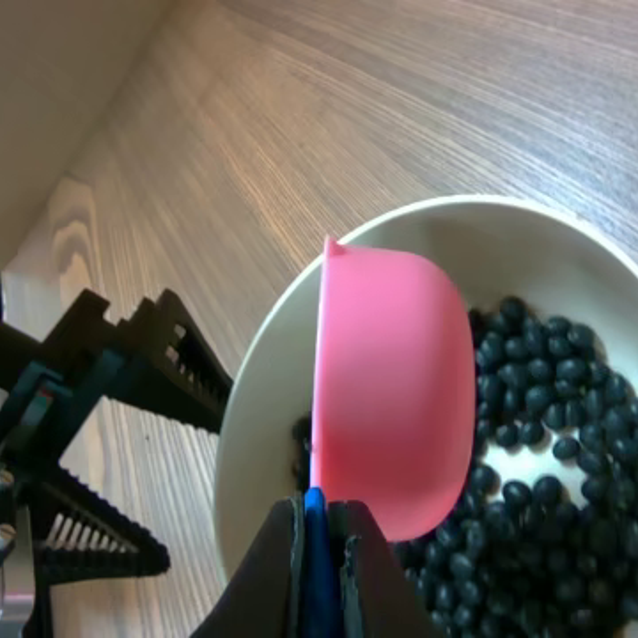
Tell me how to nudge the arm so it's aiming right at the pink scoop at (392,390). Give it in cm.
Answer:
Right 1.4 centimeters, then up 0.6 centimeters
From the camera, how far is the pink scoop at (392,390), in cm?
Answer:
12.2 centimeters
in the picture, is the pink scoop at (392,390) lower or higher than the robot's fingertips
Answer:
Higher
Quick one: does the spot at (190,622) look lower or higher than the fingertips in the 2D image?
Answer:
Lower
